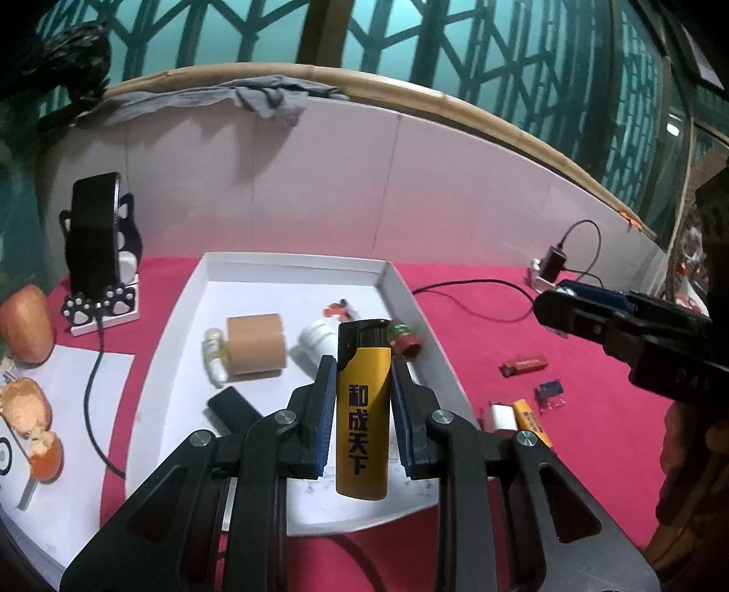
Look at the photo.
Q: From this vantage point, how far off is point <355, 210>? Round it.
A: It's about 41 centimeters away.
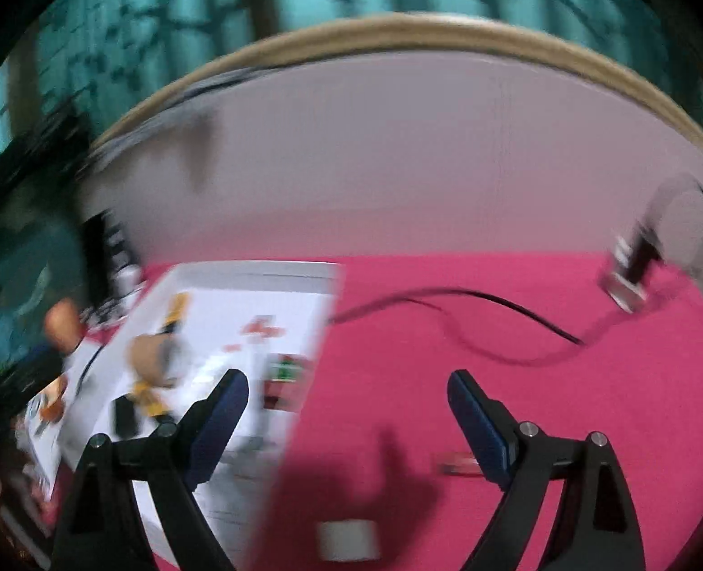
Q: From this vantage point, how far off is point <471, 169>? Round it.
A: It's about 28 centimeters away.
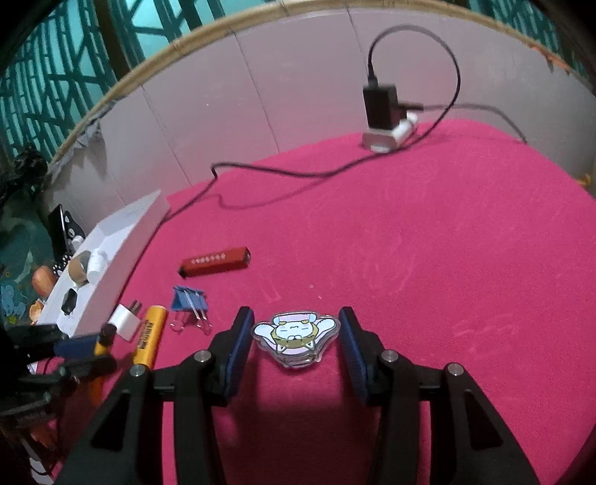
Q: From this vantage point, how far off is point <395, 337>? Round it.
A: It's about 12 centimeters away.
